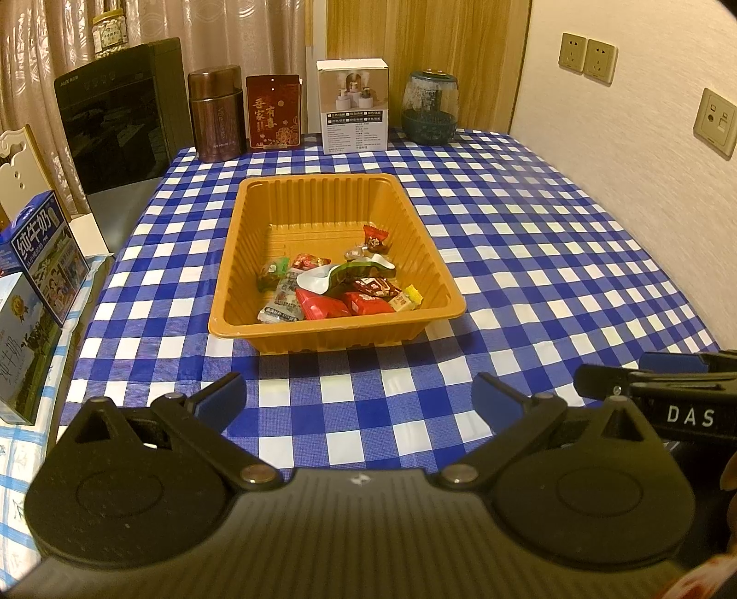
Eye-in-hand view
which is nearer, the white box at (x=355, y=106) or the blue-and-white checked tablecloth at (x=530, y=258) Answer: The blue-and-white checked tablecloth.
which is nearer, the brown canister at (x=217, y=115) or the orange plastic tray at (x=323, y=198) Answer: The orange plastic tray.
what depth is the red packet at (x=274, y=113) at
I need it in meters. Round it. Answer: Approximately 0.60 m.
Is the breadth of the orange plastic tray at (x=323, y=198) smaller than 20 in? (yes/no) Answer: Yes.
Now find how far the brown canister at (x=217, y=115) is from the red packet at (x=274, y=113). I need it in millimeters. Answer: Approximately 115 mm.
